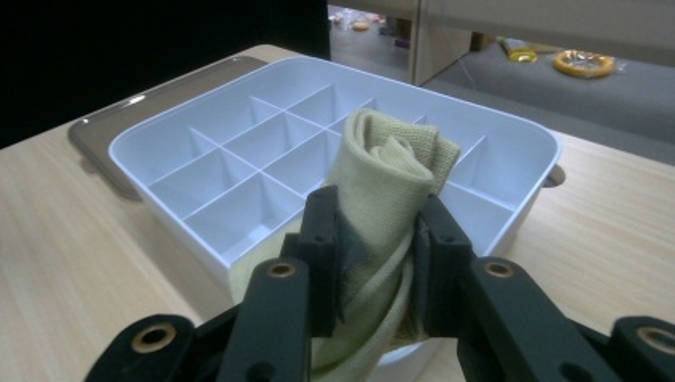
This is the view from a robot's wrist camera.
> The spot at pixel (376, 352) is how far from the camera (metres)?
About 0.083 metres.
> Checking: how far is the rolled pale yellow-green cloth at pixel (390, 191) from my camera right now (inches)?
About 3.2 inches.
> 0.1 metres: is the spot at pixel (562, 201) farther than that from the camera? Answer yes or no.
Yes.
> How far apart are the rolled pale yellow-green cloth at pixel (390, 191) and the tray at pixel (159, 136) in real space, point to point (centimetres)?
About 31.2 centimetres.
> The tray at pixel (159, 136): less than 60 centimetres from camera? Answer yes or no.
Yes.
